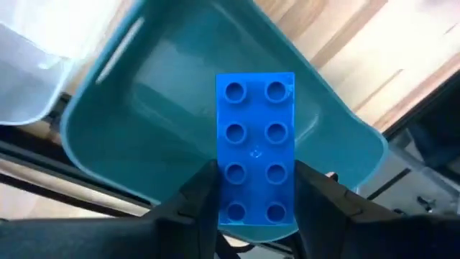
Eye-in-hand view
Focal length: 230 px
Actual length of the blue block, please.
2.4 inches
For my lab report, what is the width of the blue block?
1.2 inches
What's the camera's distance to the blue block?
3.5 inches
